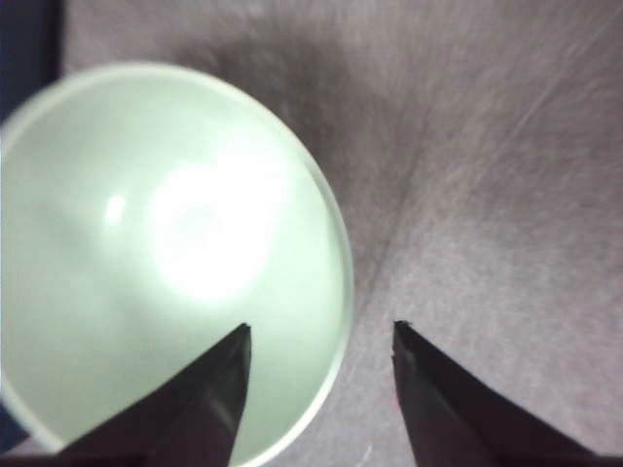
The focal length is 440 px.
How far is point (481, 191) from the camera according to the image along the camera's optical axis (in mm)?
171

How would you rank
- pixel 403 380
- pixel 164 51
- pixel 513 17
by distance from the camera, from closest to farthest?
pixel 403 380 → pixel 513 17 → pixel 164 51

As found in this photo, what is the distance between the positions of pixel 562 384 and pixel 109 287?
0.623 ft

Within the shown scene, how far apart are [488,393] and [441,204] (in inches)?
3.95

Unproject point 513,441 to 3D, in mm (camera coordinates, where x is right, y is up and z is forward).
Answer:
(31, -33, 70)

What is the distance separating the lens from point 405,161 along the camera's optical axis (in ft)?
0.57

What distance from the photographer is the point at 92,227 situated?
18.5cm

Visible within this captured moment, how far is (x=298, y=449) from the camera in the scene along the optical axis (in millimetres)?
197

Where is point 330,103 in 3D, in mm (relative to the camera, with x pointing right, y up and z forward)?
(4, 52, 178)

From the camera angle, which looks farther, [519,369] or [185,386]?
[519,369]

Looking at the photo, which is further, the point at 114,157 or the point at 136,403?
the point at 114,157

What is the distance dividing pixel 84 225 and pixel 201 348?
2.81 inches

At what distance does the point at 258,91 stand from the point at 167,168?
0.169 feet

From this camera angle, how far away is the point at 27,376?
159mm

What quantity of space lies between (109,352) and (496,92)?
18.4cm

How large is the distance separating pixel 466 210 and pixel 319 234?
0.06m

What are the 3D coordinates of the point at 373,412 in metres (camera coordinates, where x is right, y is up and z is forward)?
(0.023, -0.077, 0.188)

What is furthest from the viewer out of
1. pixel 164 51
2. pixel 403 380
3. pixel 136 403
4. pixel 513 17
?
pixel 164 51

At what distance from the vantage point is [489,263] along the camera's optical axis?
0.17 metres

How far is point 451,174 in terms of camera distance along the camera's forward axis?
6.79 inches

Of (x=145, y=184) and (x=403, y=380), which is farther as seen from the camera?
(x=145, y=184)

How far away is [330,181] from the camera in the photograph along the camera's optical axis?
0.18 m

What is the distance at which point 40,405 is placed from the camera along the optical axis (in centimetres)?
15.7
